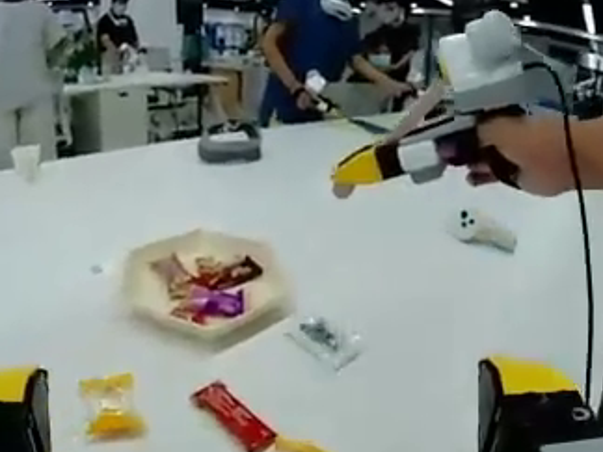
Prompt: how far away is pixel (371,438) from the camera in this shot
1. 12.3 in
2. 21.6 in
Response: 1. 12.3 in

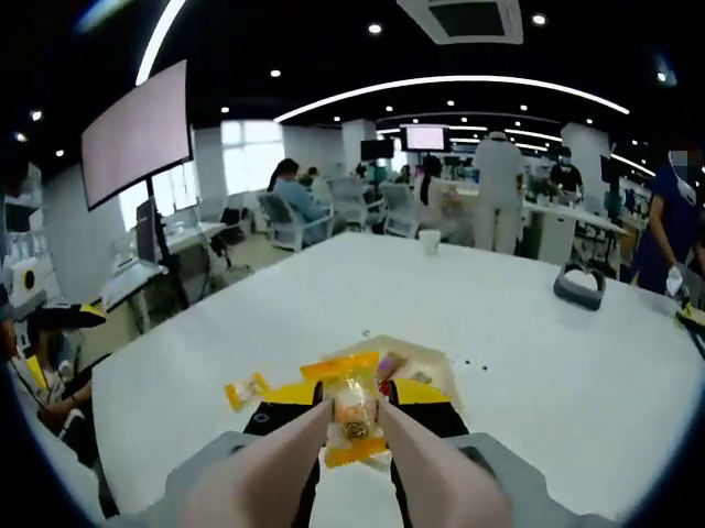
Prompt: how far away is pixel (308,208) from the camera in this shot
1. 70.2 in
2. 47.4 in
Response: 1. 70.2 in

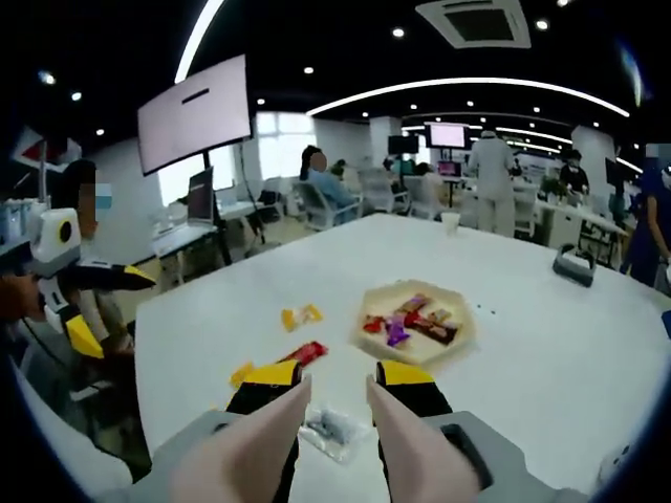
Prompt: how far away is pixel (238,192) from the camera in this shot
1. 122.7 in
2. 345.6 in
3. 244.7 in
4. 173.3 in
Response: 4. 173.3 in

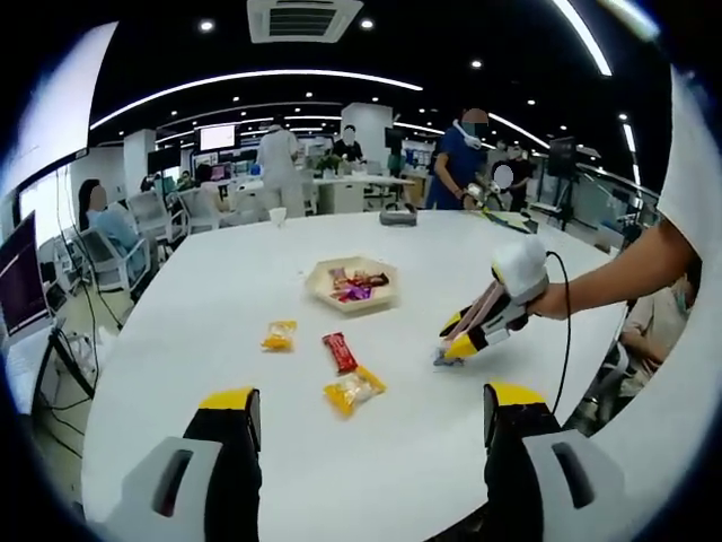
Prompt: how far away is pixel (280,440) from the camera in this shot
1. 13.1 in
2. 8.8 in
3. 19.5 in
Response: 2. 8.8 in

